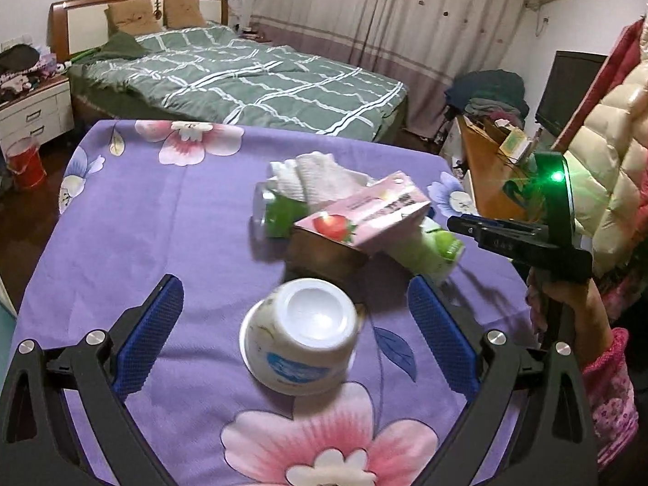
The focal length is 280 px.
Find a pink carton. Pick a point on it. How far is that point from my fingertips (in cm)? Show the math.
Where the fingertips would meet: pixel (291, 275), depth ≈ 13.1 cm
Pink carton: pixel (384, 213), depth ≈ 24.0 cm
Ahead = object depth - fingertip depth = 24.0 - 13.1 = 10.9 cm
Right of the fingertips ≈ 8.2 cm
Down from the fingertips ≈ -2.5 cm
Total distance = √(ahead² + right² + down²) = √(10.9² + 8.2² + (-2.5)²) = 13.9 cm
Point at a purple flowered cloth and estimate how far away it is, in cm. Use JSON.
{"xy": [138, 219], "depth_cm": 26.8}
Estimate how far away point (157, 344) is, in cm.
8.2
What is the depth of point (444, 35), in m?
2.221
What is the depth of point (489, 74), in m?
2.073
